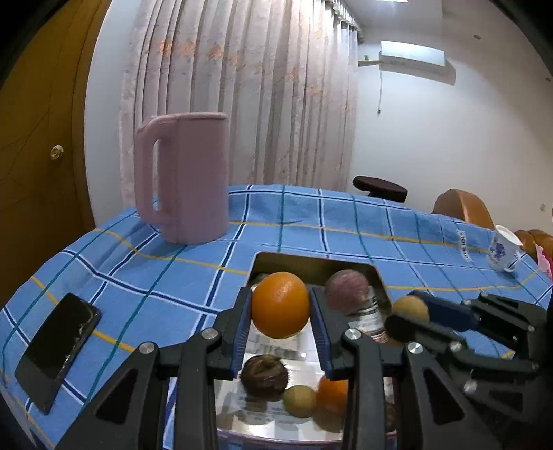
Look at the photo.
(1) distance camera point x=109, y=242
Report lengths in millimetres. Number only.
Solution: 266
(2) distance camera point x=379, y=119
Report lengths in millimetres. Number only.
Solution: 2116
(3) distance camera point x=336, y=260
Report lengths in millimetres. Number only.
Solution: 250
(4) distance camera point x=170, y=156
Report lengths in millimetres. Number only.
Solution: 274
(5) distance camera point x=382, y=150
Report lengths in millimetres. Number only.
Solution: 2250
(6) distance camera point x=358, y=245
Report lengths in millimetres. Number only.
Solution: 379
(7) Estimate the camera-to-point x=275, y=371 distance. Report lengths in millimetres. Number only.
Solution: 140
